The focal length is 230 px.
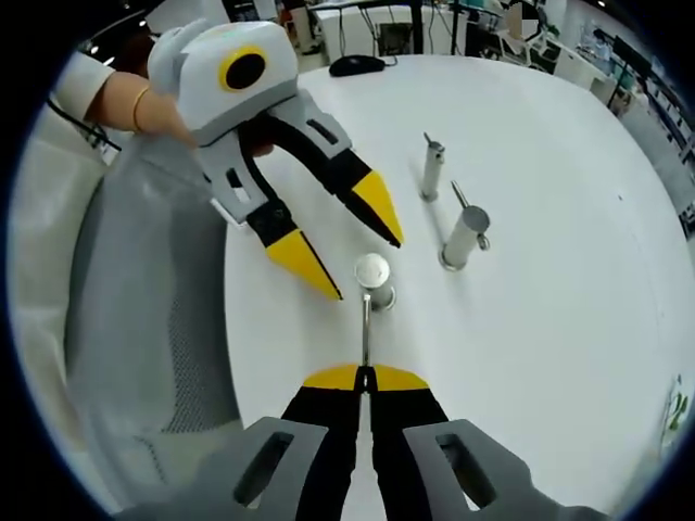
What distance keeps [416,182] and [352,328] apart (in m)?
0.151

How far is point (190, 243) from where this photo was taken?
0.730 ft

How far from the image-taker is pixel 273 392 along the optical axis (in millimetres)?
162

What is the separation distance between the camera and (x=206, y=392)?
0.611 feet

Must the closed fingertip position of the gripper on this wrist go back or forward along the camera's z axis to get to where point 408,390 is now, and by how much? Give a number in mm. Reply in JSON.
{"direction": "back", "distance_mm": 47}

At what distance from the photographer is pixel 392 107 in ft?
0.883

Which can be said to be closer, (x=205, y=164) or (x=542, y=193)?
(x=205, y=164)

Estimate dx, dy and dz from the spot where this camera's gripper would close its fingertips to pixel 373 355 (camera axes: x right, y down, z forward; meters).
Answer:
(0.006, 0.007, 0.039)

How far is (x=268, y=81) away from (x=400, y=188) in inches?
6.14

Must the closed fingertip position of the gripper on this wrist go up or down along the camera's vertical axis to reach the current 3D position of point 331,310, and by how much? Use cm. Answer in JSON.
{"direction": "up", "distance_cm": 2.5}

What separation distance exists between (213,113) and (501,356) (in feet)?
0.838

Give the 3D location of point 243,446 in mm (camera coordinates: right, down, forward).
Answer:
(-32, 51, 43)

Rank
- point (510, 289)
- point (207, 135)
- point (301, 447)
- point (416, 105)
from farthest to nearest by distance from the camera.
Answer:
point (416, 105) → point (510, 289) → point (207, 135) → point (301, 447)

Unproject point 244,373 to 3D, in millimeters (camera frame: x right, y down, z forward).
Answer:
(-101, 97, 170)

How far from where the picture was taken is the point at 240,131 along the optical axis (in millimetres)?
114

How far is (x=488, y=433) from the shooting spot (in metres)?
0.126

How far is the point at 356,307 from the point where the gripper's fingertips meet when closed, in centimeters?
6.1

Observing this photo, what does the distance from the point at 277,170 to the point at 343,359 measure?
0.723 ft

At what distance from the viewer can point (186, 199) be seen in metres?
0.231

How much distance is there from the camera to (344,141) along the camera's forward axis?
13.1 centimetres

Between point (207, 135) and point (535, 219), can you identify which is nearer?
point (207, 135)

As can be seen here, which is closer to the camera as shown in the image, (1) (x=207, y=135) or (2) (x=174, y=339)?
(1) (x=207, y=135)

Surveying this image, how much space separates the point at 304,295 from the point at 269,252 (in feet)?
0.264

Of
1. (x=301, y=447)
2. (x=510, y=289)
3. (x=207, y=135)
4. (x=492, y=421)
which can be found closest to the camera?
(x=301, y=447)

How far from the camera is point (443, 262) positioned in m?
0.179

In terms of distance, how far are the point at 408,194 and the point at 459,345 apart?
143 millimetres

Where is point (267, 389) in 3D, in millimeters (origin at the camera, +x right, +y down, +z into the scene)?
(-77, 105, 163)
